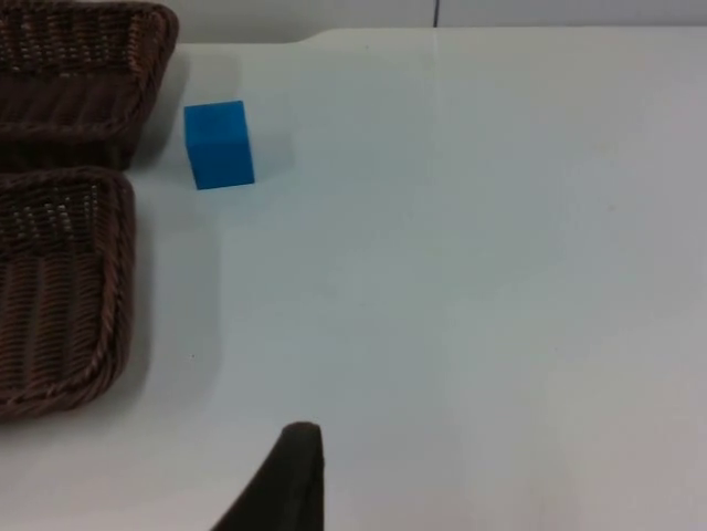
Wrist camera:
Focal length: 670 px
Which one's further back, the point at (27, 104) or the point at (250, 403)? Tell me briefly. It would be the point at (27, 104).
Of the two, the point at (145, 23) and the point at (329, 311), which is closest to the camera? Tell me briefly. The point at (329, 311) is nearer the lens.
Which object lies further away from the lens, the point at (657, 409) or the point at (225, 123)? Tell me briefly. That's the point at (225, 123).
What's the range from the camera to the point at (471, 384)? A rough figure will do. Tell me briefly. Around 441 millimeters.
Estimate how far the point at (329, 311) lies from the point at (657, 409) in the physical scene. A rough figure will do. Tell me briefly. Roughly 223 millimeters.
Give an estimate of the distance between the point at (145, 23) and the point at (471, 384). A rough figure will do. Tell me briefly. approx 443 millimeters
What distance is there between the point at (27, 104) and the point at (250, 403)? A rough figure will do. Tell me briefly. approx 378 millimeters
